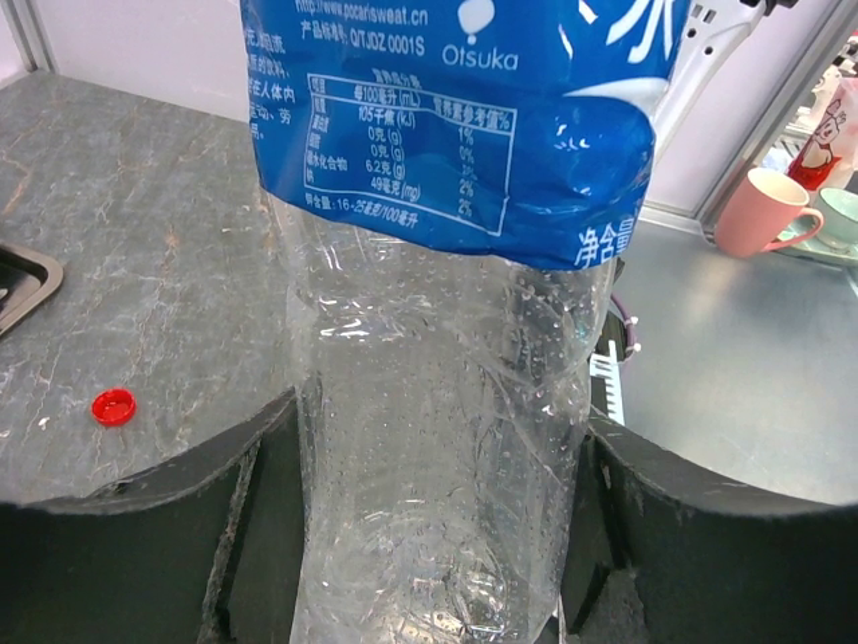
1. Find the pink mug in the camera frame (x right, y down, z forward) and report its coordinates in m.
(0.431, -0.147, 0.689)
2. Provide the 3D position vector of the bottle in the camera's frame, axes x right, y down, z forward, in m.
(0.001, 0.015, 0.100)
